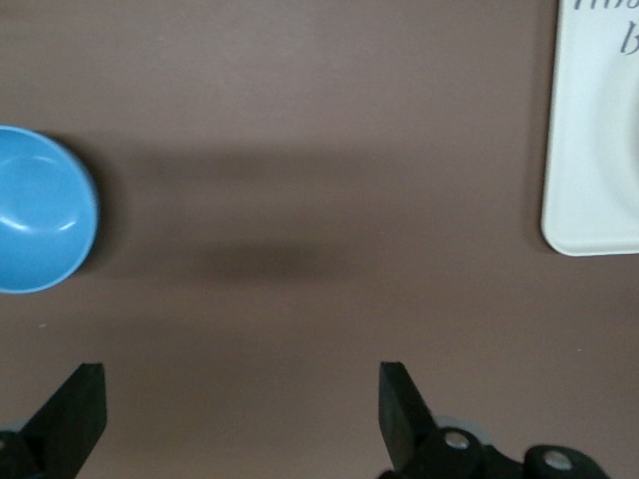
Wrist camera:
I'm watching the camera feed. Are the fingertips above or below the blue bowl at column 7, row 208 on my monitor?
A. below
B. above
A
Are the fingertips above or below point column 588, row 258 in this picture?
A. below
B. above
A
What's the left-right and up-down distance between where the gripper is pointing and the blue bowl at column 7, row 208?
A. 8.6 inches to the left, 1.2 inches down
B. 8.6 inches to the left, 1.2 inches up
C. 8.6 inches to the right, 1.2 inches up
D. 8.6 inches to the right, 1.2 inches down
B
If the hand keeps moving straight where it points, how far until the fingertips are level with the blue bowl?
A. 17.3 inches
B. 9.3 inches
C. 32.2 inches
B
